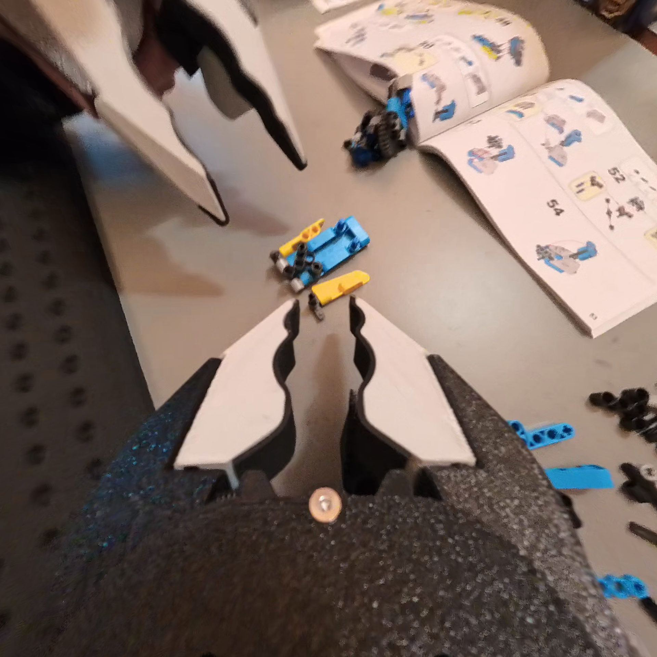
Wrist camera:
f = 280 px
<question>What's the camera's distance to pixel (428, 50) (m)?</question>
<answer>0.213 metres</answer>
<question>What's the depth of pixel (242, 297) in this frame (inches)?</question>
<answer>7.6 inches</answer>
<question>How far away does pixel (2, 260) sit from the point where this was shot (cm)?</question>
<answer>18.3 centimetres</answer>
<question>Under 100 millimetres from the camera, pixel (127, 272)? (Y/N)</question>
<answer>N</answer>
